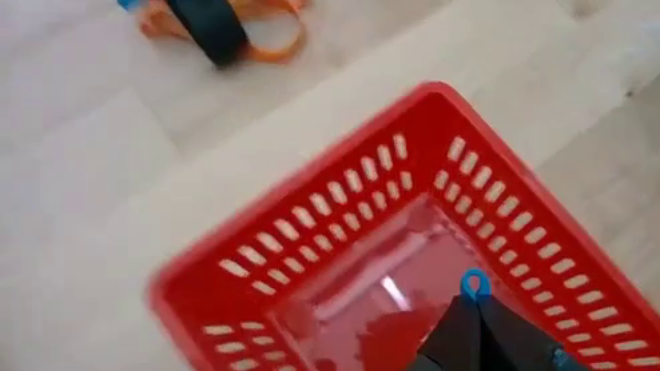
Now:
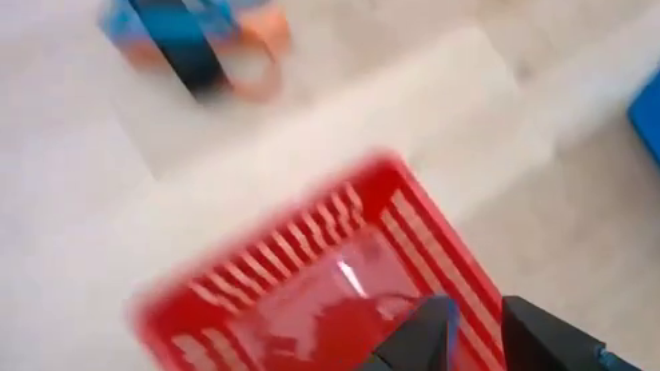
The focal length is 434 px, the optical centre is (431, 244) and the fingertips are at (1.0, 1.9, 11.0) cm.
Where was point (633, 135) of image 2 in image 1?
out of view
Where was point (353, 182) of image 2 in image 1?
[401, 126]
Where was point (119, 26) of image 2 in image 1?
out of view
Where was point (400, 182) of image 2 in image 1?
[459, 123]
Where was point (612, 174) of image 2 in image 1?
out of view
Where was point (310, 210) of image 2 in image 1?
[351, 162]
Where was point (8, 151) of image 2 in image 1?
[7, 154]
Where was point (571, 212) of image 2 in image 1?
[655, 161]
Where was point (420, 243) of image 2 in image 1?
[485, 203]
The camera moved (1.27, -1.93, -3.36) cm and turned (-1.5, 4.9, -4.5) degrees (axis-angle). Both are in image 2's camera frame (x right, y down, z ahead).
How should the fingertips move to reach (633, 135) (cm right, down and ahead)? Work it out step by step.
Match in image 1: out of view, so can't triangulate
Depth by eye ≈ 26.5 cm
Right of the camera ≈ 12.5 cm
Down from the camera ≈ -6.7 cm
From the fingertips = (right, down, depth) − fingertips = (12.5, -6.7, 26.5) − (1.0, 1.9, 11.0) = (11.5, -8.6, 15.5) cm
If I closed now, would that point be between the fingertips? no
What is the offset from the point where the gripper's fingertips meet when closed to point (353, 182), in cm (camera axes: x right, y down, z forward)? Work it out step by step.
Match in image 1: (401, 126)
Lens distortion: small
With the camera's turn undone = (401, 126) rotated by (1.5, -4.9, 4.5) degrees = (373, 109)
Disparity in y = 109 − 182 = -73 px
Pixels from centre = 109 − 244 = -135 px
Depth = (focal length × move down − pixels from centre × move ahead) ÷ disparity = (434 × (-1.93) − (-135) × (-3.36)) ÷ (-73) = (-837.62 − 453.6) ÷ (-73) = -1291.22 ÷ (-73) = 17.7 cm
Right of the camera = (x − centre x) × depth ÷ focal length = (353 − 431) × 17.7 ÷ 434 = -3.2 cm
Down from the camera = (y − centre y) × depth ÷ focal length = (182 − 244) × 17.7 ÷ 434 = -2.5 cm
From the fingertips = (right, down, depth) − fingertips = (-3.2, -2.5, 17.7) − (1.0, 1.9, 11.0) = (-4.2, -4.4, 6.7) cm
If I closed now, would that point be between the fingertips? no
